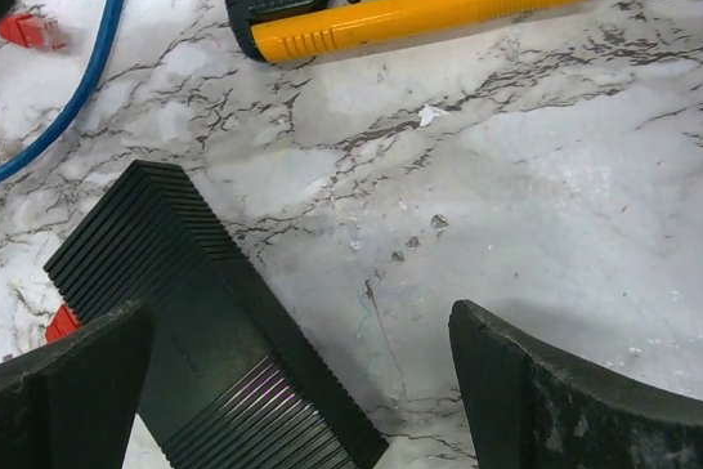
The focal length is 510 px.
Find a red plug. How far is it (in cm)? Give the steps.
Location: (27, 31)
Endpoints: (30, 46), (34, 14)
Apparent span = √((34 - 30)² + (46 - 14)²) = 32 px
True span ≈ 1.5 cm
Distance = focal length · true span / apparent span = 510 · 1.5 / 32 = 23.9 cm
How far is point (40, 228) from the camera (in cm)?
24.5
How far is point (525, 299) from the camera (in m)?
0.166
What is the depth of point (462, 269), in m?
0.174
